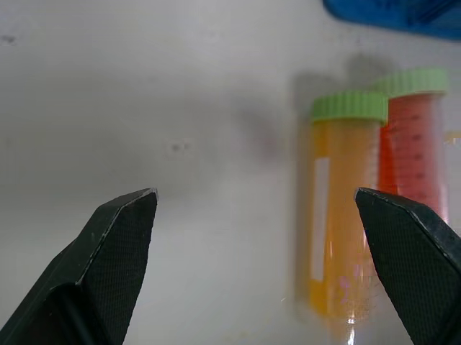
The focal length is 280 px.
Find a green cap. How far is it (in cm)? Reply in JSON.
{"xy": [416, 80], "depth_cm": 13.5}
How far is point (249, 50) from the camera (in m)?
0.15
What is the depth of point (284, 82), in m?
0.15
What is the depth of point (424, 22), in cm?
15.5
